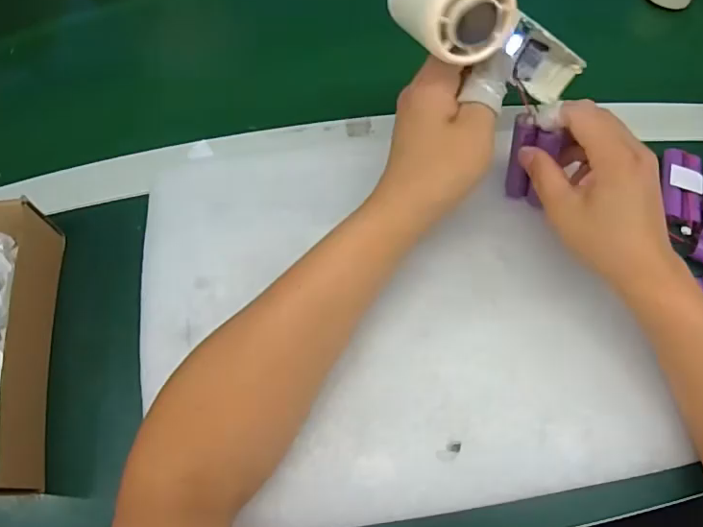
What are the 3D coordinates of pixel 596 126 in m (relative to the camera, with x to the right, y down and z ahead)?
(0.146, -0.086, 0.332)

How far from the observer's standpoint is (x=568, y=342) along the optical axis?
1.306 ft

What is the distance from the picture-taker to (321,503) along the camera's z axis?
370mm

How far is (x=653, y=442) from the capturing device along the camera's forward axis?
0.356 metres

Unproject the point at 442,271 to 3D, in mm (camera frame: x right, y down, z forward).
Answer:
(66, 6, 426)

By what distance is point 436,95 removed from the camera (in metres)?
0.344

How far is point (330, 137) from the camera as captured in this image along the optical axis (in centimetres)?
46.4

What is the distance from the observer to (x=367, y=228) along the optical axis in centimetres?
34.8

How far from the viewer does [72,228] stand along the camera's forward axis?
460 millimetres

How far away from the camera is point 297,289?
1.155ft

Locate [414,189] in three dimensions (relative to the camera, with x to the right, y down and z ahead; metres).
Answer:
(0.036, -0.043, 0.344)

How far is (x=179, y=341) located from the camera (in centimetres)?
41.7
